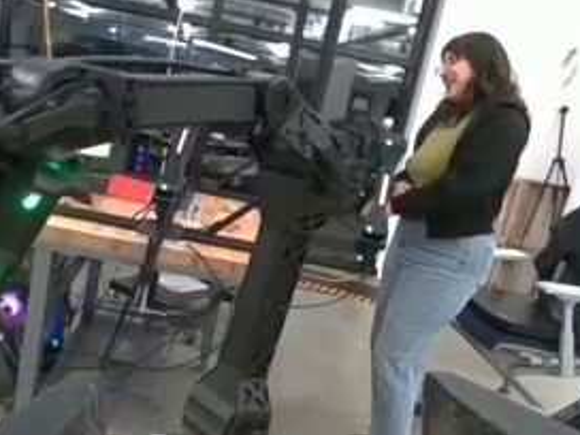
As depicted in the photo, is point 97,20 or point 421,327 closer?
point 421,327

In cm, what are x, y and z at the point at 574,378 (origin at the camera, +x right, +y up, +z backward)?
(116.1, -66.7, -294.2)

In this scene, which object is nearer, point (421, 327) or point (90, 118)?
point (90, 118)

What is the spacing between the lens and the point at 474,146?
221.3 cm

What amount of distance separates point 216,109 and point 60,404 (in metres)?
0.469

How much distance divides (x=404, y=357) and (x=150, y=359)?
3.739 ft

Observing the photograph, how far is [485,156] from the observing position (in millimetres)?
2209

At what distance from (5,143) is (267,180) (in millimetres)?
261

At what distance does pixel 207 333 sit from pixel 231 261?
1.405 metres

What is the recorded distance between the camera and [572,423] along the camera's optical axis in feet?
2.244

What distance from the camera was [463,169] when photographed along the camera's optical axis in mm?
2205

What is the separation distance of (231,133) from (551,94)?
13.859ft

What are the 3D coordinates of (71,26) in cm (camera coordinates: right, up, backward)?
(-138.0, 120.0, -432.2)

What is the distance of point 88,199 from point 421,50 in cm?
336.2

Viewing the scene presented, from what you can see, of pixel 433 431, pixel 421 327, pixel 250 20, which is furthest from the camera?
pixel 250 20

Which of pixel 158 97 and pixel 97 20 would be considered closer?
pixel 158 97

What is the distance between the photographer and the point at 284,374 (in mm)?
3247

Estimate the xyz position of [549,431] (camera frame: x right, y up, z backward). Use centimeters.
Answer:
(3.1, -2.6, -8.5)

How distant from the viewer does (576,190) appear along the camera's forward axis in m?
4.253

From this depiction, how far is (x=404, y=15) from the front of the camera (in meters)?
4.854

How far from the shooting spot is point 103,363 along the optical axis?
269.2 cm

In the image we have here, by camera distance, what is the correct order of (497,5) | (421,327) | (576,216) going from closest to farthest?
(421,327) < (576,216) < (497,5)

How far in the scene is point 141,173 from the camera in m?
2.222
